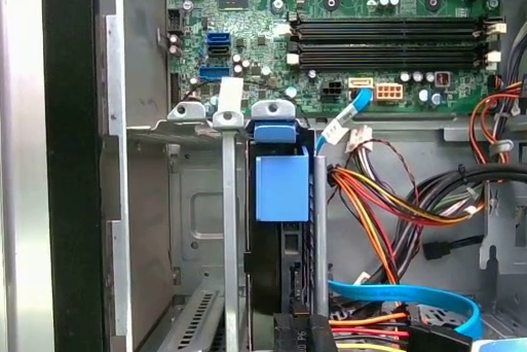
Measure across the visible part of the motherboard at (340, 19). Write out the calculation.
Actual span: about 24.0 cm
Edge pixels: (167, 19), (499, 19)
Apparent span = 499 - 167 = 332 px
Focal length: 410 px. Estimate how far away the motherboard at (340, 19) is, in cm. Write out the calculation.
Depth = focal length * actual span / apparent span = 410 * 24.0 / 332 = 29.6 cm
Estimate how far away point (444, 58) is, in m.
0.296
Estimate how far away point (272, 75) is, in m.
0.303
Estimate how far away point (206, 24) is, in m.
0.299
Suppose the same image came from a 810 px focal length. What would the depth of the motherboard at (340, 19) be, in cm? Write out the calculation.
Depth = focal length * actual span / apparent span = 810 * 24.0 / 332 = 58.6 cm
